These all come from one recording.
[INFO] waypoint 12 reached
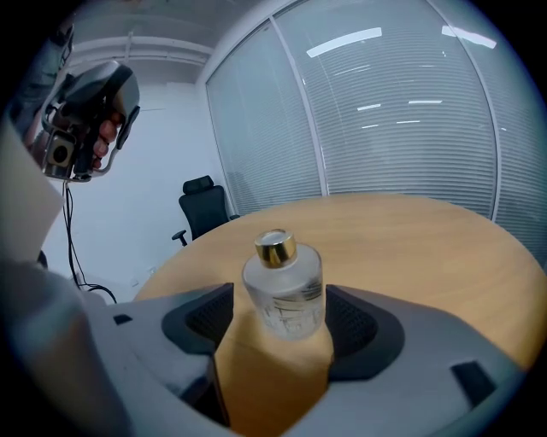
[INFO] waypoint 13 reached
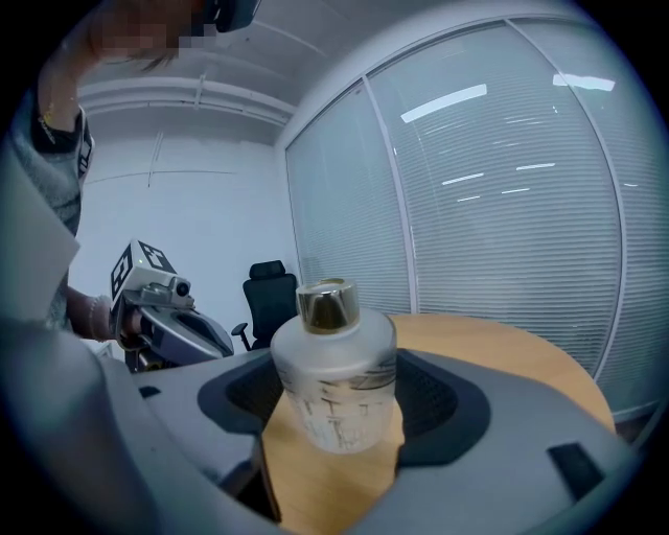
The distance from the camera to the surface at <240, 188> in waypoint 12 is 130.2 cm.
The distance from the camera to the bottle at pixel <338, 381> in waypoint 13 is 5.4 cm.
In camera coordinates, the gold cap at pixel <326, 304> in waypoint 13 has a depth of 6.5 cm.
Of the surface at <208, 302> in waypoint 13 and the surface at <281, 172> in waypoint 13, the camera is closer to the surface at <208, 302> in waypoint 13.
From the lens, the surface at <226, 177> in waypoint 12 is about 138.1 cm away.
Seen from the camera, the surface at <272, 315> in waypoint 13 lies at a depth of 142.2 cm.
